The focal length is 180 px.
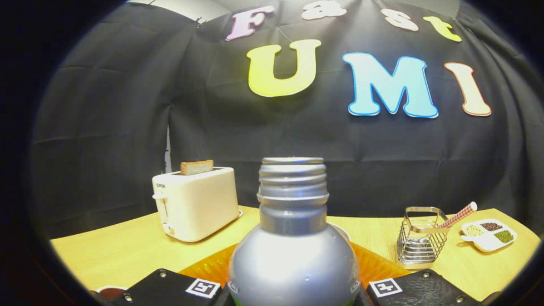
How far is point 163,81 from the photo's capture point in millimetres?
838

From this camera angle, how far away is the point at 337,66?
1.810 feet

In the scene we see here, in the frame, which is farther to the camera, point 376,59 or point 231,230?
point 376,59

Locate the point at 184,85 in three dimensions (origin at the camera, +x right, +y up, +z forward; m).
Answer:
(-0.492, 0.431, 0.863)

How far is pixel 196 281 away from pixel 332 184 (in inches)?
21.63

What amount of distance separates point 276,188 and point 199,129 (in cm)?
81.0

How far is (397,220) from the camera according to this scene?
315 mm

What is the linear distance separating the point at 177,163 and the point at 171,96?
17.69 inches

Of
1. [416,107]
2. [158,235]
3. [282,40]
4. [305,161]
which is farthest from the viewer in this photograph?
[282,40]

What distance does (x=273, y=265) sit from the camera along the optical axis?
6.2cm

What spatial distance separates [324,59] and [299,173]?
0.67m

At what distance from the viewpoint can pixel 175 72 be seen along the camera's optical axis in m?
0.90

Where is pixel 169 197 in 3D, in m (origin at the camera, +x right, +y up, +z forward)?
(-0.216, -0.099, 0.326)

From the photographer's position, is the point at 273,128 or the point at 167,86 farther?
the point at 167,86

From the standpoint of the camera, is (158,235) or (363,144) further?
(363,144)

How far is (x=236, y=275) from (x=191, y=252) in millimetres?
305

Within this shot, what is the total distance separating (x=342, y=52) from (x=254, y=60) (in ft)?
1.17

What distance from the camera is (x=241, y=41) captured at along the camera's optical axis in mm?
726

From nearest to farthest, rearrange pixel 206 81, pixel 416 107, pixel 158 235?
1. pixel 158 235
2. pixel 416 107
3. pixel 206 81

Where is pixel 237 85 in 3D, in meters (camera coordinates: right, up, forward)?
(-0.149, 0.323, 0.711)

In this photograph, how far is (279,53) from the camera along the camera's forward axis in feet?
2.11

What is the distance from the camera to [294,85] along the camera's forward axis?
0.61m

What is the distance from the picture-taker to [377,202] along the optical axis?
492mm
